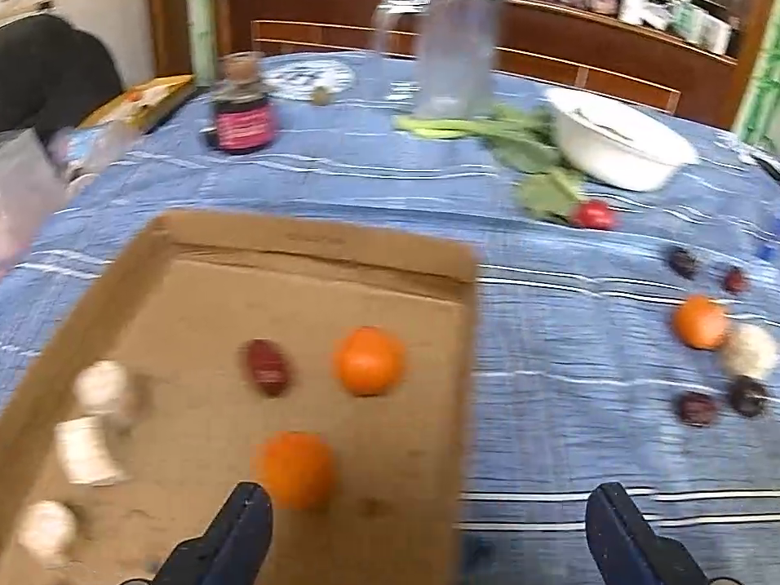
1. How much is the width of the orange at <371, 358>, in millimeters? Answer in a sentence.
The width of the orange at <371, 358> is 32 mm.
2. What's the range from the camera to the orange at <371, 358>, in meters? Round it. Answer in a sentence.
The depth of the orange at <371, 358> is 0.23 m.
